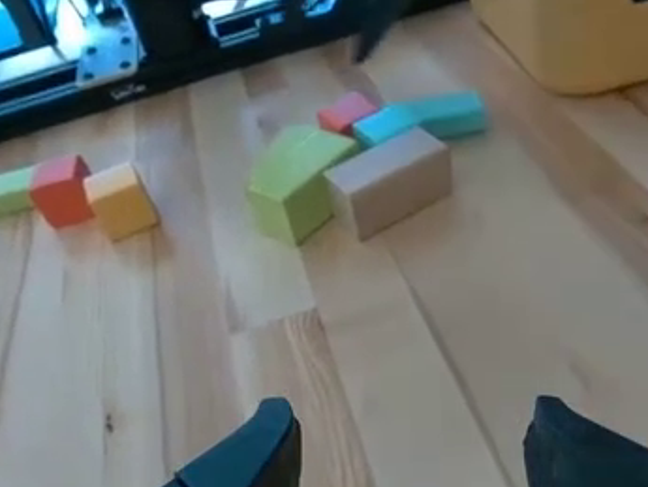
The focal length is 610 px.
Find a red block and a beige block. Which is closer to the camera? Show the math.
Red block: at (59, 194), depth: about 36.6 cm
Beige block: at (397, 177), depth: about 30.7 cm
Comparison: 30.7 < 36.6
Closer to the camera: beige block
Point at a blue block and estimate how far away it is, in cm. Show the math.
Position in the image: (393, 121)
Edges: (357, 138), (409, 112)
Apparent size = sqrt((409 - 357)^2 + (138 - 112)^2) = 58 px
Actual size: about 3.4 cm
Depth = focal length * actual size / apparent size = 610 * 3.4 / 58 = 35.8 cm
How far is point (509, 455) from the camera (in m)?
0.222
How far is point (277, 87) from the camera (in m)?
0.463
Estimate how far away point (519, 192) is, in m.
0.323
